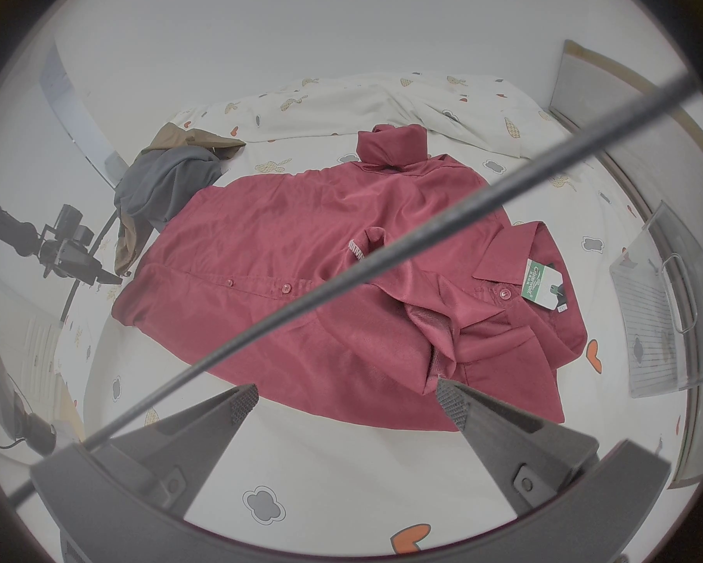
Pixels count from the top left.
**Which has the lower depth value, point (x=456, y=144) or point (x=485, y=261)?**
point (x=485, y=261)

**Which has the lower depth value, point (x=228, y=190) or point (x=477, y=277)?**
point (x=477, y=277)

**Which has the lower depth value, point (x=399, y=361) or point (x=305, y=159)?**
point (x=399, y=361)

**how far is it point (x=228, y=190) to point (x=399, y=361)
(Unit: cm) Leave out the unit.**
42.8

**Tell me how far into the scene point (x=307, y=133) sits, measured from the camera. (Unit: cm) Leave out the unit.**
45.6

